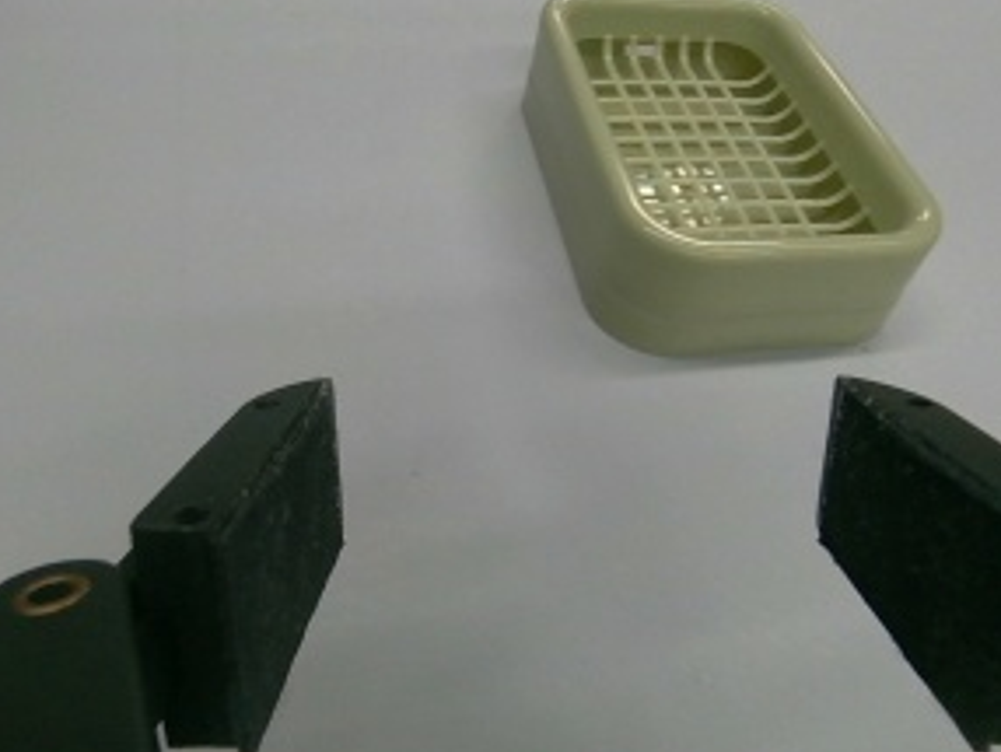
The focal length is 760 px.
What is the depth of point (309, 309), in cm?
19.0
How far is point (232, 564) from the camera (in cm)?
6.8
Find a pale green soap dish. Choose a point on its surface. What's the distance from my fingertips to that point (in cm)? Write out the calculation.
Where the fingertips would meet: at (569, 435), depth ≈ 11.4 cm
Pale green soap dish: at (747, 218), depth ≈ 20.4 cm
Forward = object depth − fingertip depth = 20.4 − 11.4 = 9.0 cm
Right of the fingertips ≈ 5.6 cm
Down from the fingertips ≈ -5.2 cm
Total distance = √(forward² + right² + down²) = √(9.0² + 5.6² + (-5.2)²) = 11.8 cm
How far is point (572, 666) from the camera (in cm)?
14.4
